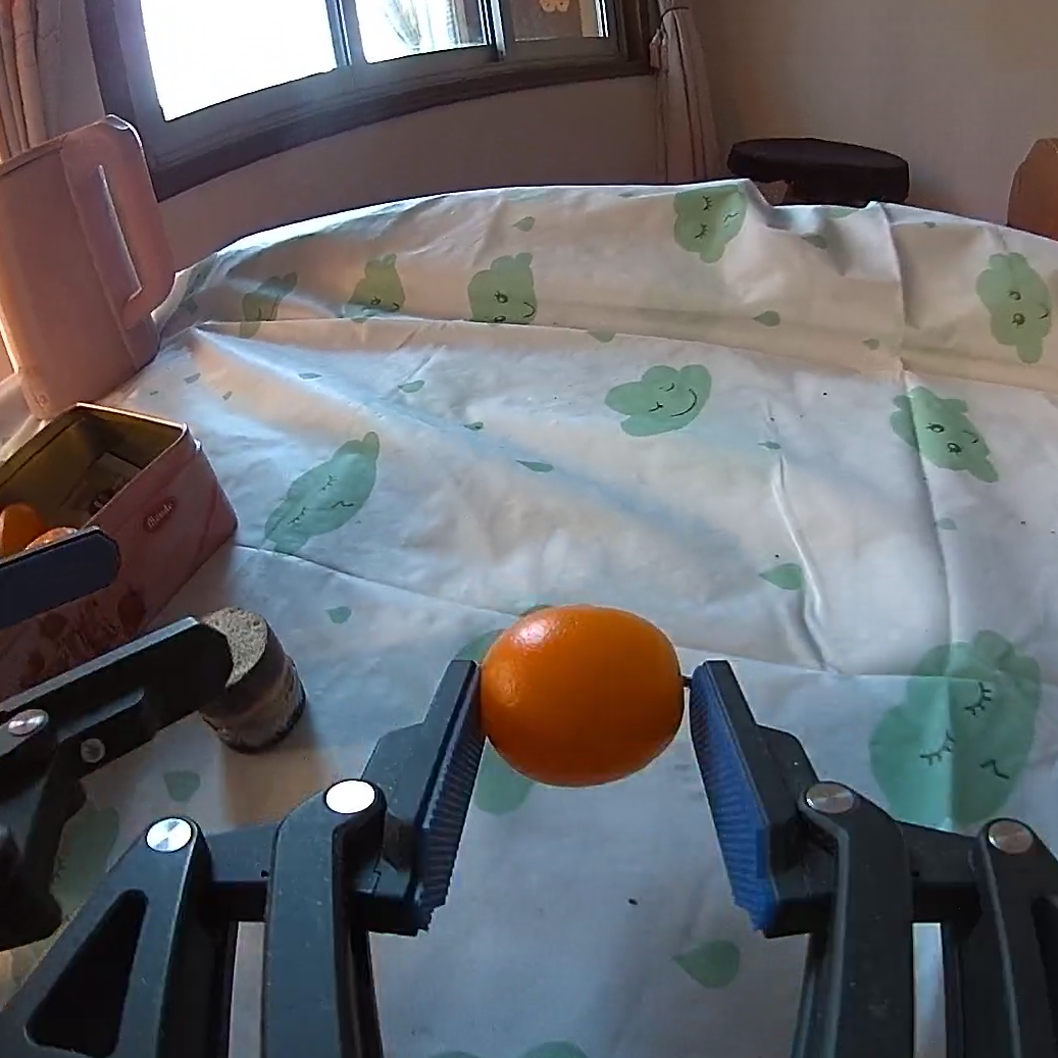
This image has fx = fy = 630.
### How much jaw opening does the orange seen at (578, 688) require in cm? Digits only.
3.6

### Nearer to camera: the pink kettle seen at (92, 283), or the orange seen at (578, 688)?
orange

